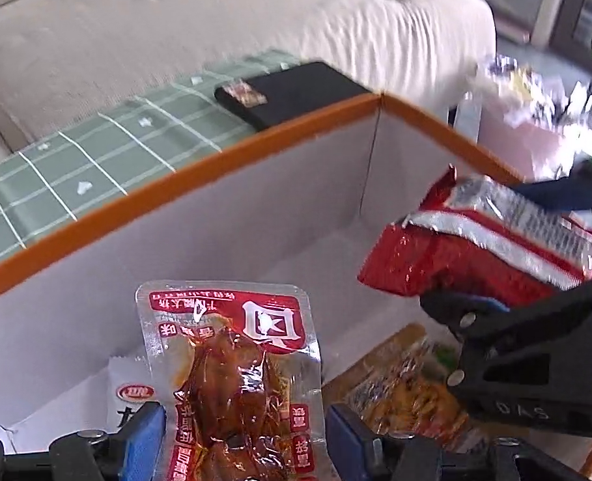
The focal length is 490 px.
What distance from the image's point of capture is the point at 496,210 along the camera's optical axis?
21.2cm

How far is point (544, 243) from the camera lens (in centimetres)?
20.3

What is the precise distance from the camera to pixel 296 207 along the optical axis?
0.31 metres

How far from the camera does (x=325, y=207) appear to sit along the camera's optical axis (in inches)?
12.95

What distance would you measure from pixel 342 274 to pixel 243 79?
27.1 centimetres

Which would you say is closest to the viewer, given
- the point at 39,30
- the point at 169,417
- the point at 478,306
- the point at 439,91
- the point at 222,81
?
the point at 169,417

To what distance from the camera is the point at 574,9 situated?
1.75 m

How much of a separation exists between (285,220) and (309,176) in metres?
0.03

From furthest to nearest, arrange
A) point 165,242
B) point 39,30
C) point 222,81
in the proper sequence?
point 39,30, point 222,81, point 165,242

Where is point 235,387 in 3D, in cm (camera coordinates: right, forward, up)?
(-1.9, 14.8, -4.6)

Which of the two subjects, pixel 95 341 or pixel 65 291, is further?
pixel 95 341

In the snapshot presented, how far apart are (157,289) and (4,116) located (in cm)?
45.6

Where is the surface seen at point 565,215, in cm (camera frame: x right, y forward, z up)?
(13.0, 20.8, 1.6)

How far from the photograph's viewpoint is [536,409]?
0.12m

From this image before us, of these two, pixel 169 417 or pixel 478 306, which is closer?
pixel 169 417

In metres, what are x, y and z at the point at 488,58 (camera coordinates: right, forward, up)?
(0.438, 0.991, 0.421)

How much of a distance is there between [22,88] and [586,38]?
2.25 meters

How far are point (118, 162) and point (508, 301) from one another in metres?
0.34

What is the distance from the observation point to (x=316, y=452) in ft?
0.47

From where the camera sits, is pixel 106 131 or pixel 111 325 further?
pixel 106 131

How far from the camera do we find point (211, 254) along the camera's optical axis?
0.27 m

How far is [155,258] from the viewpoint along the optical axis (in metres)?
0.24

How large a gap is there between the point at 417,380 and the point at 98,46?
568mm
